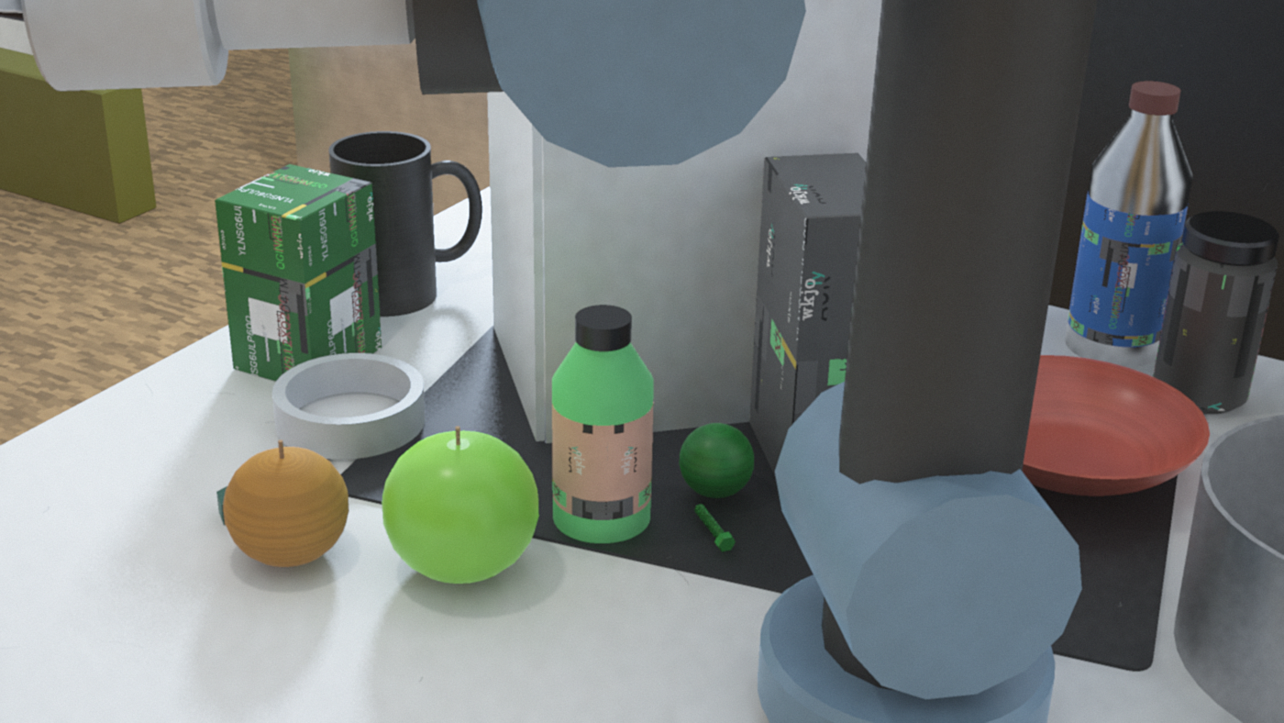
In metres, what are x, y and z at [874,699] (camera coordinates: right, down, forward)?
(0.103, 0.150, 0.721)

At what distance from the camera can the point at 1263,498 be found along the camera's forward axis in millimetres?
859

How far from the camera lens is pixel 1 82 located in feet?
10.780

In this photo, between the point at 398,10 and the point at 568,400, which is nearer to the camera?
the point at 398,10

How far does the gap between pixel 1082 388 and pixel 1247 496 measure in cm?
18.0

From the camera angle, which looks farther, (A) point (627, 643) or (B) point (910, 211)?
(A) point (627, 643)

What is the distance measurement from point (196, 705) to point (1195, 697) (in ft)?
1.569

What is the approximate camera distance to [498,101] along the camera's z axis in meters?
1.005

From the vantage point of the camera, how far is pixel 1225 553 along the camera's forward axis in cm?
75.6

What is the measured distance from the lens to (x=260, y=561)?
85.1 cm

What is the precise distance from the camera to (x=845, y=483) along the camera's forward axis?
703 mm

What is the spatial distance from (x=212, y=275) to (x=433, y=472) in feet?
7.746

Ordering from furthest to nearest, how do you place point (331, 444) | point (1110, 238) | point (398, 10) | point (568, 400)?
point (1110, 238) → point (331, 444) → point (568, 400) → point (398, 10)

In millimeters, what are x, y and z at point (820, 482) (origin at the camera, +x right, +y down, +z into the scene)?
(79, 53, 719)

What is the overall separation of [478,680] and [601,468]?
0.456 ft

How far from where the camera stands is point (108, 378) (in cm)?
269.5

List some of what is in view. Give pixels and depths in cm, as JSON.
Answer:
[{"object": "mug", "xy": [405, 212], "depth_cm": 111.1}, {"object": "bolt", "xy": [715, 529], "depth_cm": 89.1}]

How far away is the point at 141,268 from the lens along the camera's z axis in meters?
3.088
